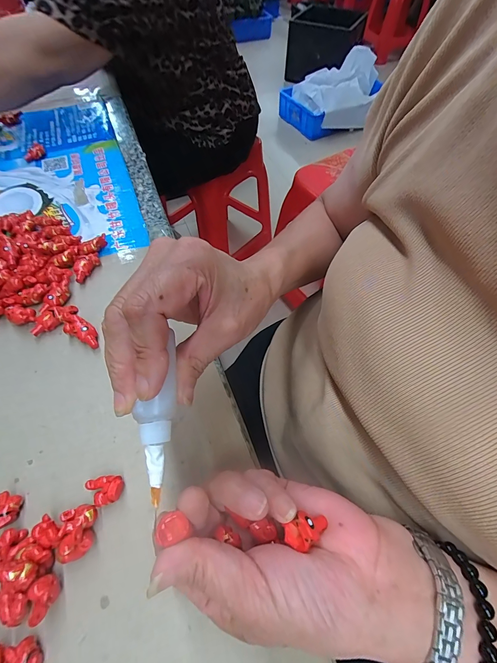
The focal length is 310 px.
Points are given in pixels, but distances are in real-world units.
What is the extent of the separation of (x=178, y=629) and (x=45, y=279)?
12.16 inches

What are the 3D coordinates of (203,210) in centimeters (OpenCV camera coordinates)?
(-14.2, -38.3, 97.0)

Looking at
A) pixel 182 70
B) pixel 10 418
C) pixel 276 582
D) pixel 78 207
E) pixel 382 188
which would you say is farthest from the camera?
pixel 182 70

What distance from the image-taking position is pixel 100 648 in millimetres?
177

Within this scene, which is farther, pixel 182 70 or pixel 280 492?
pixel 182 70

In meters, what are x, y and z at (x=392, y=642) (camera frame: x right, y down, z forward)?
(0.066, 0.142, 0.140)

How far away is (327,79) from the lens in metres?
1.913

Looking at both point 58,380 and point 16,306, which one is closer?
point 58,380

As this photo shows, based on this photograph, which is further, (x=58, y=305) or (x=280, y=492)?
(x=58, y=305)

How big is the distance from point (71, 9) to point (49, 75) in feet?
0.285

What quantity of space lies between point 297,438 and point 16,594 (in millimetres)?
214

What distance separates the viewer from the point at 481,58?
15.8 centimetres

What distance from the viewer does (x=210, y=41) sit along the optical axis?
2.092ft

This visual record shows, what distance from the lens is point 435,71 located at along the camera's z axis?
17.8 cm

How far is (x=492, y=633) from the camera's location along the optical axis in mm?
149

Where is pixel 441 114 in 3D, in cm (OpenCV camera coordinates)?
(10.8, -12.1, 17.2)

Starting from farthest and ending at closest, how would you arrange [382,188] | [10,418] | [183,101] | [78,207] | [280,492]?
[183,101] > [78,207] > [10,418] > [382,188] > [280,492]

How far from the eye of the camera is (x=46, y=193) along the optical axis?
40.5 cm

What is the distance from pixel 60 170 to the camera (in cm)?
43.2

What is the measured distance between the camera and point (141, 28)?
19.89 inches

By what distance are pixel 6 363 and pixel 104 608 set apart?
0.683ft

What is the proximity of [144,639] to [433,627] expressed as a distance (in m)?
0.158

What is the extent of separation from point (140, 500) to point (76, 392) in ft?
0.345
